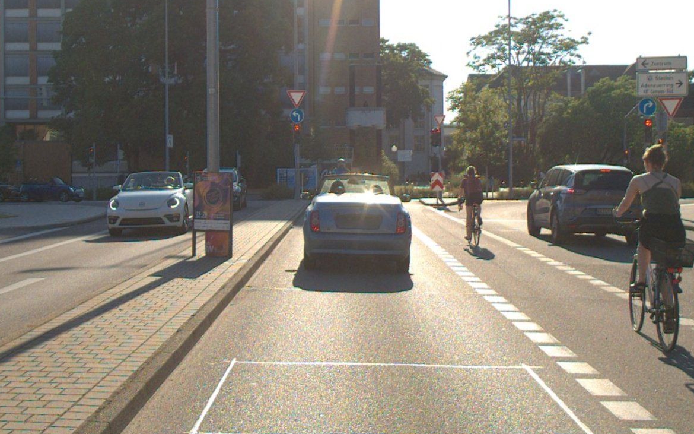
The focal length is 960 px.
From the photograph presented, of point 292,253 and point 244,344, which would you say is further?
point 292,253

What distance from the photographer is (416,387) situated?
264 inches

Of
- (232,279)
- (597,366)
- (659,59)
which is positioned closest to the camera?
(597,366)

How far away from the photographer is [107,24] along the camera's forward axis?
254 ft

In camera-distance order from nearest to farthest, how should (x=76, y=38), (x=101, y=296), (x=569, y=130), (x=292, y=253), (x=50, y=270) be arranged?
(x=101, y=296) < (x=50, y=270) < (x=292, y=253) < (x=569, y=130) < (x=76, y=38)

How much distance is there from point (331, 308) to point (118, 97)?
6982cm

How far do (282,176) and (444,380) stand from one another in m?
72.7

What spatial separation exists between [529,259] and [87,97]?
6621 cm

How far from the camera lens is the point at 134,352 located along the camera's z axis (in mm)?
7223

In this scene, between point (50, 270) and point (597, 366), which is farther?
point (50, 270)

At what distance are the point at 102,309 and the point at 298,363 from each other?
98.6 inches

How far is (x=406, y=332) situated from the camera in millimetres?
9114

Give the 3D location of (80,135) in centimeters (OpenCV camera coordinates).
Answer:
(-2089, -611, 7429)

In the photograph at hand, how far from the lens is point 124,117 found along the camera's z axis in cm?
7620

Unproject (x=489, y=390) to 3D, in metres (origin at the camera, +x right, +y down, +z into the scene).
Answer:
(0.98, 1.14, 6.74)

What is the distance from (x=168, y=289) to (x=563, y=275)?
252 inches

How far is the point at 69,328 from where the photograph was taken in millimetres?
8085

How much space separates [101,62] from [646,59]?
176ft

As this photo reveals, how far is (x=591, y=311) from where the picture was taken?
1073 centimetres

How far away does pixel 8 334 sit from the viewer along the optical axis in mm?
8185

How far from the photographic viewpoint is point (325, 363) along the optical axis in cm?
759

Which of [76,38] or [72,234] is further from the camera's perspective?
[76,38]

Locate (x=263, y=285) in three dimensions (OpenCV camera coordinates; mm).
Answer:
(-1072, 836, 12330)
